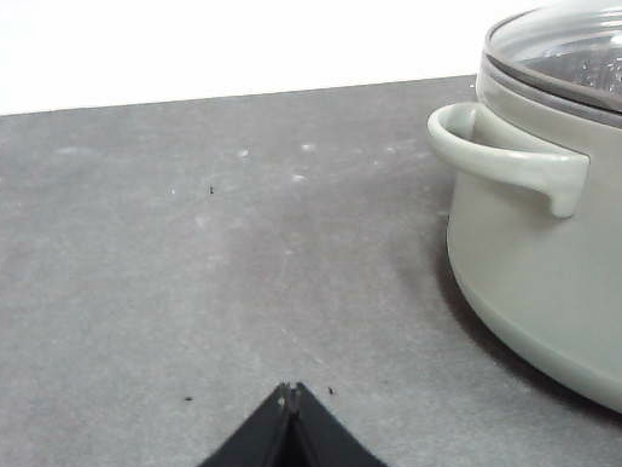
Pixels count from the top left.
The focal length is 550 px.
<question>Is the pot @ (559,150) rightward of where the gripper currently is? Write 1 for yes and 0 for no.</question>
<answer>1</answer>
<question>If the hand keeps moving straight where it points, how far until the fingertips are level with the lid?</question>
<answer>0.23 m</answer>
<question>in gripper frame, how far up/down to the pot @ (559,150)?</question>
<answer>Up: 0.05 m</answer>
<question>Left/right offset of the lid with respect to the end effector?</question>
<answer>Right: 0.18 m</answer>
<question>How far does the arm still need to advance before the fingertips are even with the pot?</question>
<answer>0.09 m</answer>
